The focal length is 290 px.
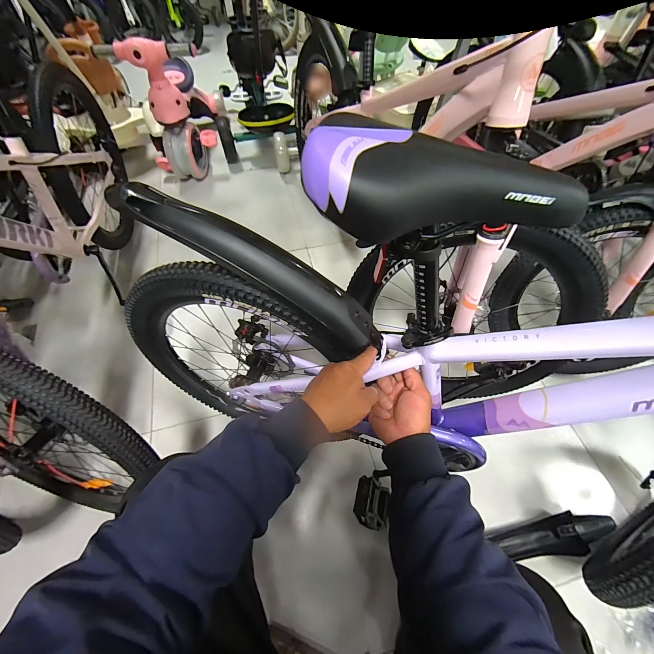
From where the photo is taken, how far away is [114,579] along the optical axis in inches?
8.80

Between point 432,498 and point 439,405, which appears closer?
point 432,498

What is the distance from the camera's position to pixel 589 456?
0.789 metres

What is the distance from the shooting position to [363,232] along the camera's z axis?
243 mm

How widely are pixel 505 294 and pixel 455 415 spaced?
44.1 cm

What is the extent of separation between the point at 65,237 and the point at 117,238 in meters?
0.272

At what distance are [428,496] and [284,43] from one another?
245.0cm

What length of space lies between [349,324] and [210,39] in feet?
7.834

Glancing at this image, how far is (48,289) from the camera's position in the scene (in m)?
1.073

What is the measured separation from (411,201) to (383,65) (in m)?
1.511

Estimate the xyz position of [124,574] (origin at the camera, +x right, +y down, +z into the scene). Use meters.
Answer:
(-0.160, 0.195, 0.229)

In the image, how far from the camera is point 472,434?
0.530 m

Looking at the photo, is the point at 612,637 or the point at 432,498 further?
the point at 612,637

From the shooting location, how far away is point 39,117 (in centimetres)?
71.2

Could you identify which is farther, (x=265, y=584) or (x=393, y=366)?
(x=265, y=584)

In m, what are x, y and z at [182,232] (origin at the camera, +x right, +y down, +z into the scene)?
(-0.190, -0.125, 0.381)

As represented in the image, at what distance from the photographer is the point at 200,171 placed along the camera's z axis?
1289 millimetres

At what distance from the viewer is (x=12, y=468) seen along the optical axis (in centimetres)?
54.2

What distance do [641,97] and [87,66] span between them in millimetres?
1661

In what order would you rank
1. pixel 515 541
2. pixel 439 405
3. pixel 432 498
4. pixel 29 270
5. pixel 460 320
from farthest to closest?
pixel 29 270 > pixel 515 541 > pixel 460 320 > pixel 439 405 > pixel 432 498

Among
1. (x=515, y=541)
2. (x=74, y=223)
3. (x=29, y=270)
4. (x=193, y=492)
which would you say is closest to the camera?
(x=193, y=492)

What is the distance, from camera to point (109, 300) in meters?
1.058

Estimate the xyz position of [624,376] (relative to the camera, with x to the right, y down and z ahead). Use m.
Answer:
(0.381, 0.064, 0.371)
